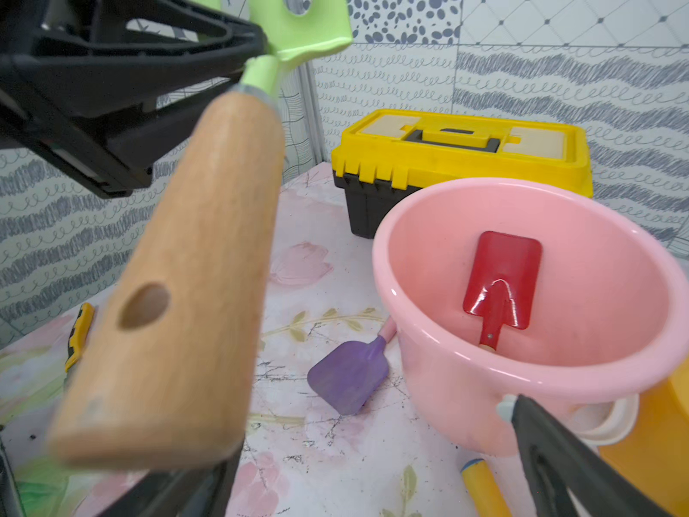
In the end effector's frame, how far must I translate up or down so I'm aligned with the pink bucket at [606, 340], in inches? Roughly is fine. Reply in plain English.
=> For the arm to point straight at the pink bucket at [606, 340], its up/down shift in the gripper's frame is 3 inches down.
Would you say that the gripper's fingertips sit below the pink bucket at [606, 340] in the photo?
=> Yes.
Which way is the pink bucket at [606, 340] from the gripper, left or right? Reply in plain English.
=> The pink bucket at [606, 340] lies to the gripper's right.
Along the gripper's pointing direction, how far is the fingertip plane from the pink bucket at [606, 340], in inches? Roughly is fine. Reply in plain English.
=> The forward distance from the fingertips along the tool axis to the pink bucket at [606, 340] is 5 inches.
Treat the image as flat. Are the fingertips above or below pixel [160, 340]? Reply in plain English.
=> In the image, the fingertips are below pixel [160, 340].
